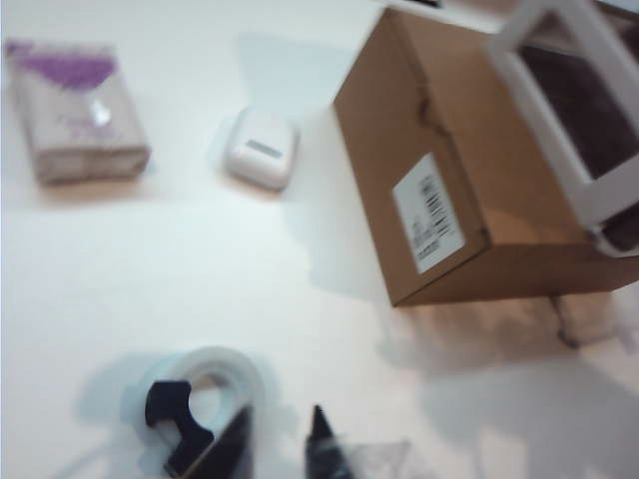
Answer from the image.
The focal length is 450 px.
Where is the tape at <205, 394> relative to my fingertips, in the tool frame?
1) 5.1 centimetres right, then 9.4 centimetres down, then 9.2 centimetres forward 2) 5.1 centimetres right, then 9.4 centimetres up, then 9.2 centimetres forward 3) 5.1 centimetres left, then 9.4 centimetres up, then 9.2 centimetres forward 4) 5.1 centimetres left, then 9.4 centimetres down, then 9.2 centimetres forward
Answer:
4) 5.1 centimetres left, then 9.4 centimetres down, then 9.2 centimetres forward
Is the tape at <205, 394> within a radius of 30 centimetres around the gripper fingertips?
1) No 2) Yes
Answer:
2) Yes
